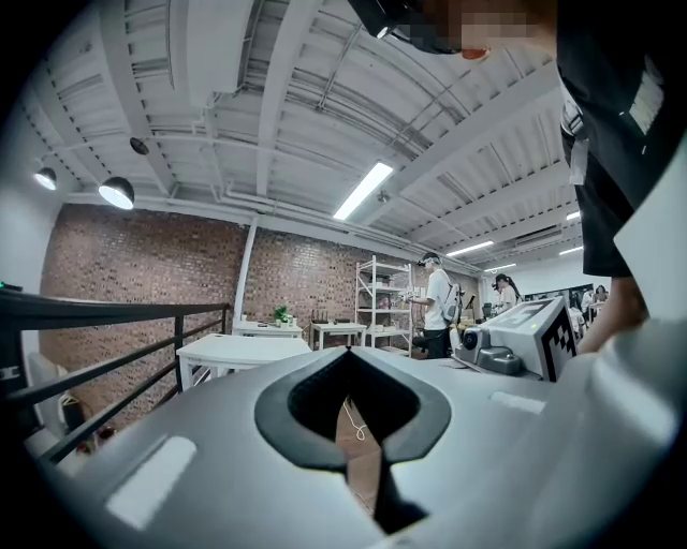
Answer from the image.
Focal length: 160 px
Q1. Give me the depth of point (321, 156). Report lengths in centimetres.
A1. approximately 188 cm

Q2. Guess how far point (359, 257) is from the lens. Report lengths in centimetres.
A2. approximately 356 cm

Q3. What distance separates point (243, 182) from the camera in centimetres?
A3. approximately 226 cm

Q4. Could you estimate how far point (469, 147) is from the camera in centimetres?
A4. approximately 119 cm

